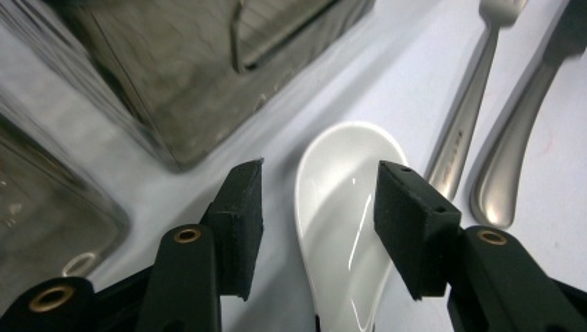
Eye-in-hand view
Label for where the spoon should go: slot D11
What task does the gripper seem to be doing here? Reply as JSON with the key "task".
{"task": "picking up or placing a white spoon"}
Could you figure out which of the white ceramic spoon located at (x=338, y=201) and pixel (x=432, y=219) is farther away? Use a full sentence.
Between pixel (x=432, y=219) and the white ceramic spoon located at (x=338, y=201), the one that lies farther from the camera is the white ceramic spoon located at (x=338, y=201).
distance from camera to pixel (x=483, y=141) in cm? Use a full sentence.
In camera coordinates, pixel (x=483, y=141) has a depth of 14.5 centimeters.
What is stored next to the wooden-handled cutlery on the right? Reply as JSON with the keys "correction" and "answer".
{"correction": "The cutlery on the right has metal handles, not wooden ones.", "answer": "A white spoon is beside it, between the gripper fingers."}
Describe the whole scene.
A black two-fingered gripper is positioned around a shiny white spoon on a pale surface. Dark see-through containers are on the left, and metal cutlery lies on the right.
What distance separates pixel (x=551, y=216) from the camera in cm? Use a full sentence.
The camera sees pixel (x=551, y=216) at a depth of 13.2 centimeters.
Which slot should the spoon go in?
Slot D11
